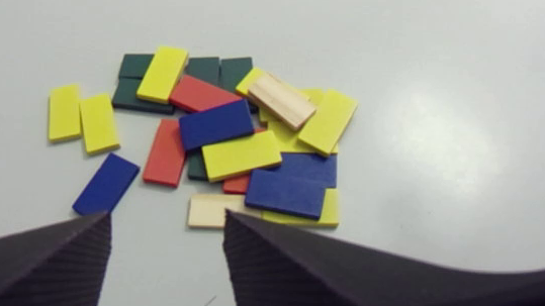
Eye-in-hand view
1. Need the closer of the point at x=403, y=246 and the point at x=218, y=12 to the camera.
the point at x=403, y=246
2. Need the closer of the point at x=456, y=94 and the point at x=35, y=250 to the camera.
the point at x=35, y=250
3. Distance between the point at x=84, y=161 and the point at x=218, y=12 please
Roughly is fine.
6 in
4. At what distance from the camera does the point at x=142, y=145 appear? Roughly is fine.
11 in
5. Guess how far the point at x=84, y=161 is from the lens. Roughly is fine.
11 in
